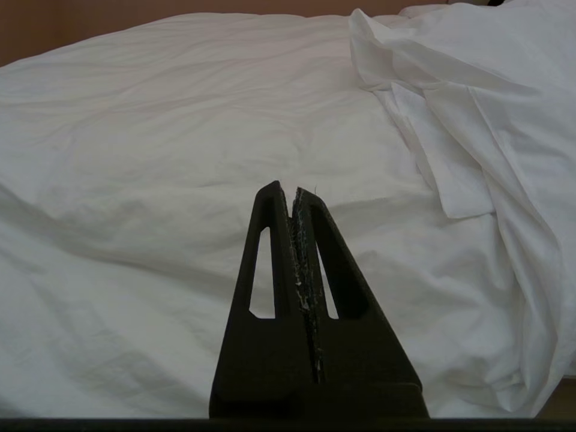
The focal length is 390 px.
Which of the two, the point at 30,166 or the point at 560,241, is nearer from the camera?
the point at 560,241

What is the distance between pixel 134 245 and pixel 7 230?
0.14m

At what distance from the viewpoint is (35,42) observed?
6.408 feet

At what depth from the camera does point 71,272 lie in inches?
15.21

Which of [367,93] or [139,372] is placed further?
[367,93]

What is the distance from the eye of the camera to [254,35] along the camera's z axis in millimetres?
945

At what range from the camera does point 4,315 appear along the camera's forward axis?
374 millimetres

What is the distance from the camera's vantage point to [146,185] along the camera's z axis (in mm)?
393

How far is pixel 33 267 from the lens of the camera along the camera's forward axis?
0.39 metres

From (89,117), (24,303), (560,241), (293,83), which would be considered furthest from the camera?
(293,83)

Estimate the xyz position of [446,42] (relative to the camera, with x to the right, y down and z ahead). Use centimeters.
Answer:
(18.4, -20.1, 45.9)

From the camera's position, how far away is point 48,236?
0.39 m

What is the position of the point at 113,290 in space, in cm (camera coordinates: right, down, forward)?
(-17.8, 7.7, 38.3)

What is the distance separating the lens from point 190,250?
1.220 feet

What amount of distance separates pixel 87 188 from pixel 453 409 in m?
0.43

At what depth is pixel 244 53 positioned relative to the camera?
2.692 feet

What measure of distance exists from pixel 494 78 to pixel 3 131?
0.55 metres

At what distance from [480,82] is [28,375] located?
0.55m

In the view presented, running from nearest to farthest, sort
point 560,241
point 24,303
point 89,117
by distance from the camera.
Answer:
point 560,241 < point 24,303 < point 89,117

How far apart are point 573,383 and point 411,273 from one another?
32.6 cm

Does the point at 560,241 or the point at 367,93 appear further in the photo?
the point at 367,93

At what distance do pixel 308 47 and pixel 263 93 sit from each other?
0.35 meters

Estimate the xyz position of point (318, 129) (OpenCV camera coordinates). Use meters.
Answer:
(0.034, -0.100, 0.448)
